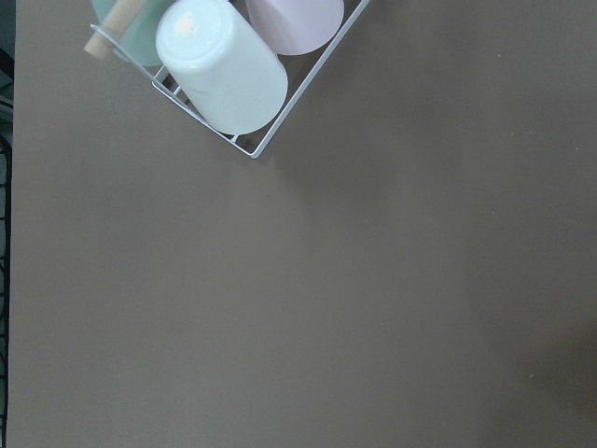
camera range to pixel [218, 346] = 41.8 centimetres
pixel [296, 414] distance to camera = 40.3 centimetres
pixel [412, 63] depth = 40.8 centimetres
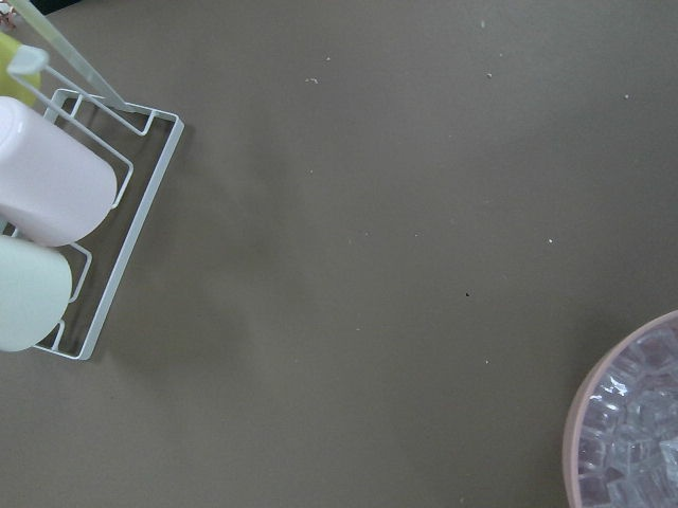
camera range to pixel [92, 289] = 42.4 centimetres
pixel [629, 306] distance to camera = 38.2 centimetres
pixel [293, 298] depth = 40.8 centimetres
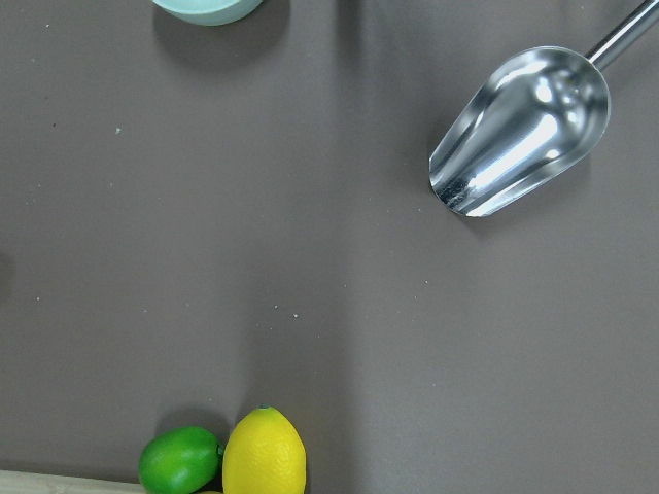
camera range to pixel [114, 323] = 44.5 centimetres
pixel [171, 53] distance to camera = 46.0 centimetres
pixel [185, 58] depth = 45.8 centimetres
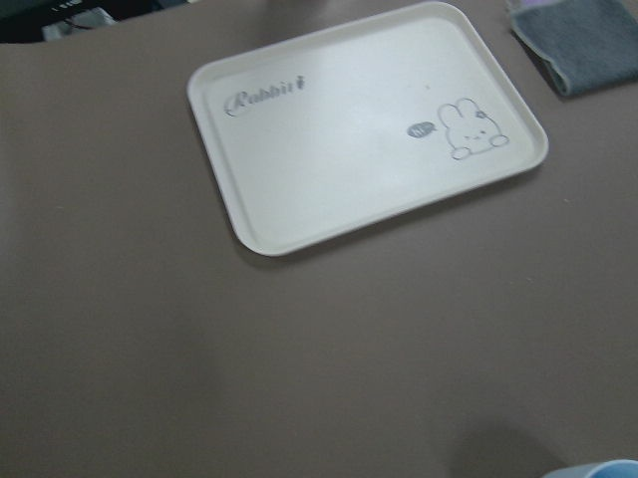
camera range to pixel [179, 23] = 51.4 centimetres
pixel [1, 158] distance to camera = 44.6 centimetres
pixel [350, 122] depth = 45.8 centimetres
